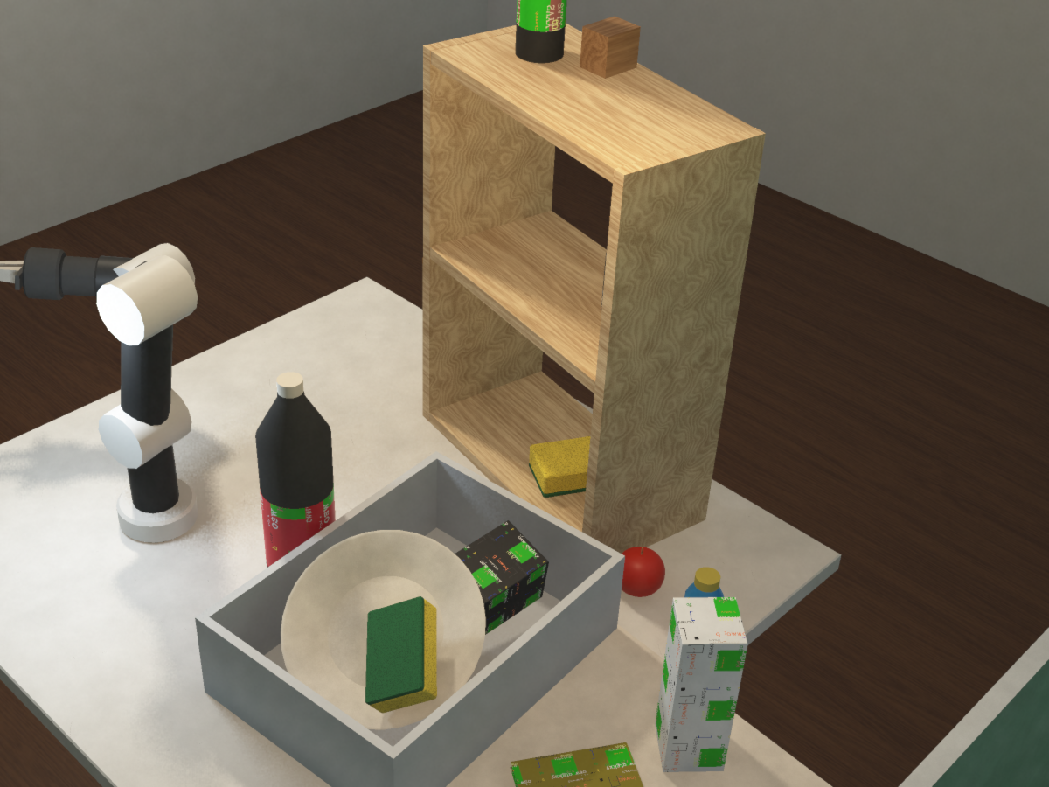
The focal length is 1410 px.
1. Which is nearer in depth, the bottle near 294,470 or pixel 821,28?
the bottle near 294,470
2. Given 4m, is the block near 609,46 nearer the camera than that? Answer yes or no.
yes
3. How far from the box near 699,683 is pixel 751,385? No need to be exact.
about 2.0m
